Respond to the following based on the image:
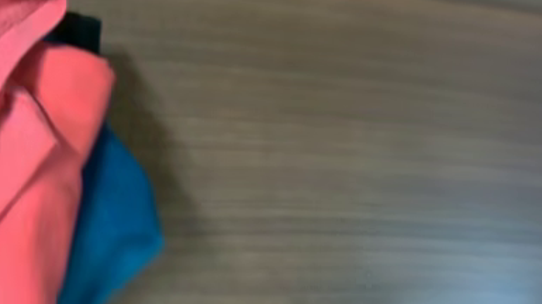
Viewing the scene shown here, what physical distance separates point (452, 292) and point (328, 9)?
0.856ft

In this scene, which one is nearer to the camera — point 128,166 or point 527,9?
point 128,166

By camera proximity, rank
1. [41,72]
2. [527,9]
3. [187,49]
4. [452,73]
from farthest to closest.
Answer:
[527,9]
[452,73]
[187,49]
[41,72]

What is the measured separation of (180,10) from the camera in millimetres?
382

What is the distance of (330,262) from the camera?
357 millimetres

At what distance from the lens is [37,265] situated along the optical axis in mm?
184

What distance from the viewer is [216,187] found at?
347 mm

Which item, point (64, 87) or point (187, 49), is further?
point (187, 49)

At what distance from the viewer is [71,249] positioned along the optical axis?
21.1 cm

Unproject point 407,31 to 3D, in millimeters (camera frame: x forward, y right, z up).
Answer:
(446, 121, 109)

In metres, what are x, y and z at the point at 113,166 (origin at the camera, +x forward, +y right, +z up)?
(0.224, -0.081, -0.007)

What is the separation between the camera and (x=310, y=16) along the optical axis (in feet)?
1.375

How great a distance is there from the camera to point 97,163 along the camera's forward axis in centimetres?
22.3

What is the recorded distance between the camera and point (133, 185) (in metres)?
0.224

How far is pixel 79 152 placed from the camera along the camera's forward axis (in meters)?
0.207

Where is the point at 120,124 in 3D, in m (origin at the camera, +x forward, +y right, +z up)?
(0.338, -0.115, 0.021)

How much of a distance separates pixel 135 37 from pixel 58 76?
0.525 feet

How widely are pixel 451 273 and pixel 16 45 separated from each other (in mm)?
354

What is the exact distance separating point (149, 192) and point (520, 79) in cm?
38.8

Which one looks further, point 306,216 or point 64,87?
point 306,216

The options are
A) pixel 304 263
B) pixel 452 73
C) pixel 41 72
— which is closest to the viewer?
pixel 41 72

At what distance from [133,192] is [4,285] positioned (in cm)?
7.3
